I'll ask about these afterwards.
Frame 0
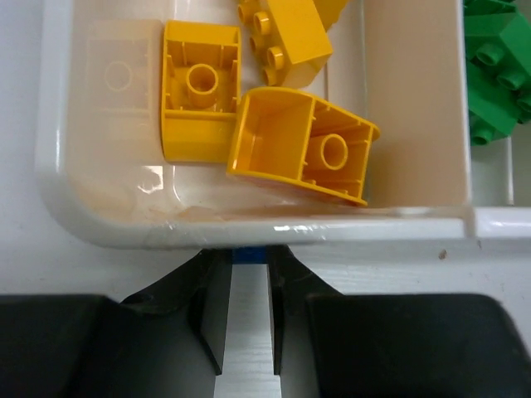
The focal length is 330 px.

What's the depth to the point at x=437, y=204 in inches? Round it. Approximately 5 inches.
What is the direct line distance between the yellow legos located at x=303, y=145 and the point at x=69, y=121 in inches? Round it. Approximately 3 inches.
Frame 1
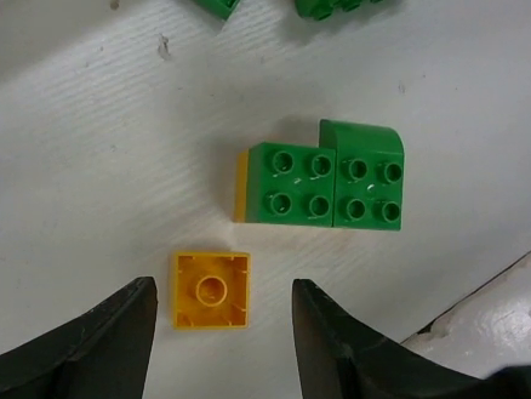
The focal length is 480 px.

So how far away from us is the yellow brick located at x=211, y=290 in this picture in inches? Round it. Approximately 8 inches.
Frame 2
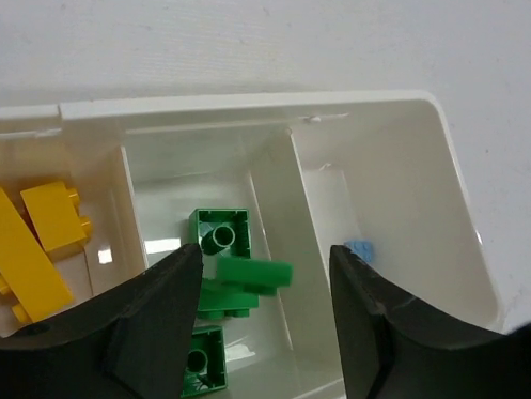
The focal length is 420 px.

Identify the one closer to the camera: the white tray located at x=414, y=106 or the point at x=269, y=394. The point at x=269, y=394.
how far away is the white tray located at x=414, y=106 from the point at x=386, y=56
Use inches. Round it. Approximately 6 inches.
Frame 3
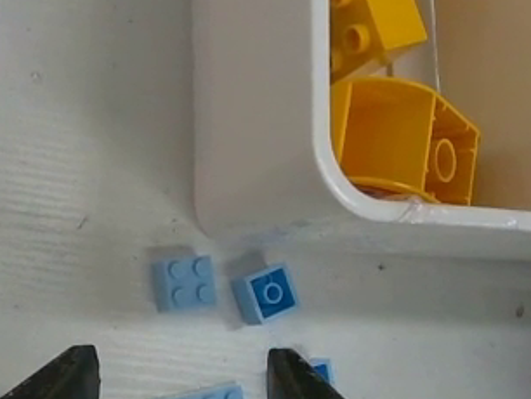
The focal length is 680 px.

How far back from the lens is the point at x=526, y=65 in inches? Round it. Approximately 9 inches.
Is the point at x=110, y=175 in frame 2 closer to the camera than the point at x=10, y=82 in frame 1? No.
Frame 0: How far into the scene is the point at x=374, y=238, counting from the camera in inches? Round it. Approximately 3 inches.
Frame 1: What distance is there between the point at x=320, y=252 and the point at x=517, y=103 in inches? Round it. Approximately 6 inches.
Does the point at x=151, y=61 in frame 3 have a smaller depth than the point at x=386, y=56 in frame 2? Yes.
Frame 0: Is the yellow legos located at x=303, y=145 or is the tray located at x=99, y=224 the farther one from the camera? The yellow legos.
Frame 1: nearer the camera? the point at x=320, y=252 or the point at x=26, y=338 The point at x=26, y=338.
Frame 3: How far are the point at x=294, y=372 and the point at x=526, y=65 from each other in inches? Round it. Approximately 6 inches.
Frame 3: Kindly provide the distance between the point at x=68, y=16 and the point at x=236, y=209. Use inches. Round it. Approximately 3 inches.
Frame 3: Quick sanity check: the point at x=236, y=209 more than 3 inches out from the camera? Yes.
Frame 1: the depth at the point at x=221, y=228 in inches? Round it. Approximately 9 inches.
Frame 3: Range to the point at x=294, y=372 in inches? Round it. Approximately 5 inches.
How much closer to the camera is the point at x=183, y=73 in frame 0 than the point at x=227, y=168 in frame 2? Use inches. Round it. 5 inches.
